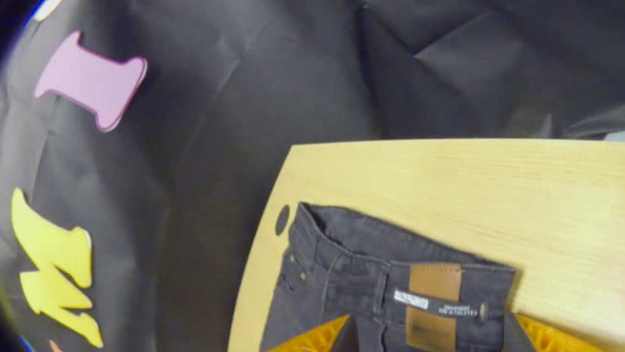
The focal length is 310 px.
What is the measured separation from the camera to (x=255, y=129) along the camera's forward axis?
0.658 m

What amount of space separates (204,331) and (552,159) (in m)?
0.733

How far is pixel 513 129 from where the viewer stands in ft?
2.754

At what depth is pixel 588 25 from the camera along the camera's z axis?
42.3 centimetres

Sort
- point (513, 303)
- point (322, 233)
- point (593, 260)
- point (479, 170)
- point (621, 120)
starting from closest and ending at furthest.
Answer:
1. point (593, 260)
2. point (513, 303)
3. point (479, 170)
4. point (322, 233)
5. point (621, 120)

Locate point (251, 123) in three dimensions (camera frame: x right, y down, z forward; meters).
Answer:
(-0.138, -0.127, 0.655)

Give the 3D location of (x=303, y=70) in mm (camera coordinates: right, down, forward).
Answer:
(-36, -268, 672)

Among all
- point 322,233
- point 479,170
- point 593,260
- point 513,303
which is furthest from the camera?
point 322,233

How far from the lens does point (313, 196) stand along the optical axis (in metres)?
0.439

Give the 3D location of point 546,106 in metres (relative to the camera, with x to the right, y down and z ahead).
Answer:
(0.681, -0.266, 0.710)

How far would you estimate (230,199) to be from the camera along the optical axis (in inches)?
25.11

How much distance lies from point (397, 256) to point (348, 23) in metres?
0.683

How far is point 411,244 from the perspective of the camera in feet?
0.678

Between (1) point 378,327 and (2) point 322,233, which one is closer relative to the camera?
(1) point 378,327

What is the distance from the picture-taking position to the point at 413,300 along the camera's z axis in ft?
0.563

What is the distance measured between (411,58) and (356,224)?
68.5 centimetres

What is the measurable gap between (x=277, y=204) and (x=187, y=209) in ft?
0.644

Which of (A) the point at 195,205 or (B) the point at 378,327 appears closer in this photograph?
(B) the point at 378,327

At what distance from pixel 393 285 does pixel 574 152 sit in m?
0.157

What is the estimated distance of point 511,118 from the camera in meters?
0.803

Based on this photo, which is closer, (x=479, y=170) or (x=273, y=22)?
(x=479, y=170)

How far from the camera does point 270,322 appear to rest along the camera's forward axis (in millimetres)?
400

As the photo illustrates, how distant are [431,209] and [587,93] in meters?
0.837
